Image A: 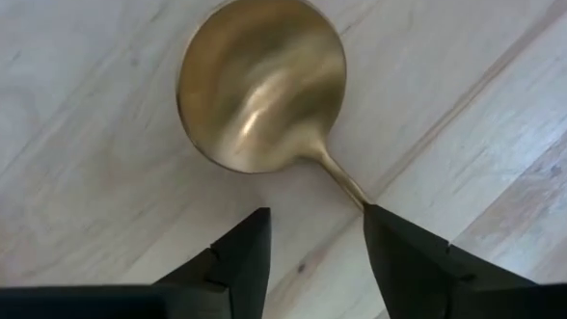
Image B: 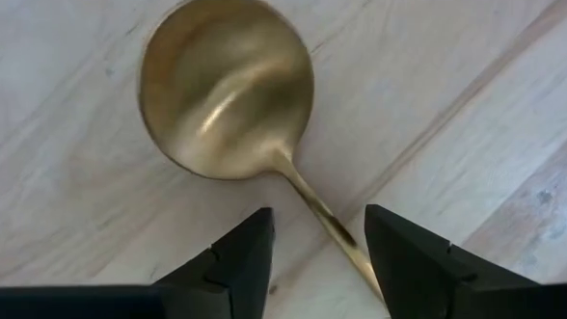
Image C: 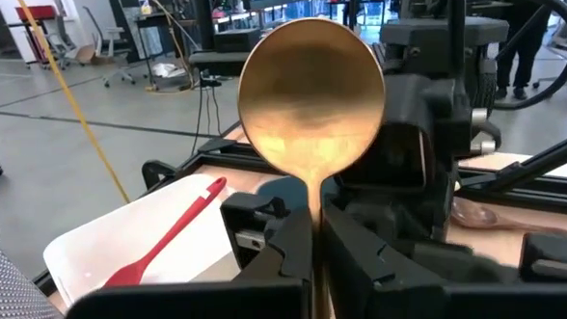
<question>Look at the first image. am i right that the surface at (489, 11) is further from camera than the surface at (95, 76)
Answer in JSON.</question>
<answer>{"answer": true}</answer>
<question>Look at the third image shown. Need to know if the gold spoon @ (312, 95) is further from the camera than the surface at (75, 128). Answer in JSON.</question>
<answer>{"answer": false}</answer>
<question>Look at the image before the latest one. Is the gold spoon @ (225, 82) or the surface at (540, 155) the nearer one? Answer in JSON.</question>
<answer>{"answer": "gold spoon @ (225, 82)"}</answer>
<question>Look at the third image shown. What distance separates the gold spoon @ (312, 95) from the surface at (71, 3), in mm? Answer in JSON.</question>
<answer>{"answer_mm": 6552}</answer>
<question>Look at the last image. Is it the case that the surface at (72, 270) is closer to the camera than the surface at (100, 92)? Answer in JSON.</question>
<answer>{"answer": true}</answer>
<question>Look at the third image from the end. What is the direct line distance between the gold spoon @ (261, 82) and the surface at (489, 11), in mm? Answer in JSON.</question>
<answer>{"answer_mm": 88}</answer>
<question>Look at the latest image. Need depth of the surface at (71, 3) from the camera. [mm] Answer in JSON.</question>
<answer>{"answer_mm": 5072}</answer>
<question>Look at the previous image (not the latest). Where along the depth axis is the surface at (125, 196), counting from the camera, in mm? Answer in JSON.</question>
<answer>{"answer_mm": 88}</answer>
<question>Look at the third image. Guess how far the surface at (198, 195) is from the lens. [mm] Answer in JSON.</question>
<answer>{"answer_mm": 427}</answer>
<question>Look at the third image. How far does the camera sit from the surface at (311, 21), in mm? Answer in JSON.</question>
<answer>{"answer_mm": 100}</answer>
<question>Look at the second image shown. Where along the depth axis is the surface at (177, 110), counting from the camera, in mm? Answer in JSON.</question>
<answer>{"answer_mm": 85}</answer>
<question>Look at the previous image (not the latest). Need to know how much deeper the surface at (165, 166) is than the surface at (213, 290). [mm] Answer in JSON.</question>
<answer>{"answer_mm": 34}</answer>
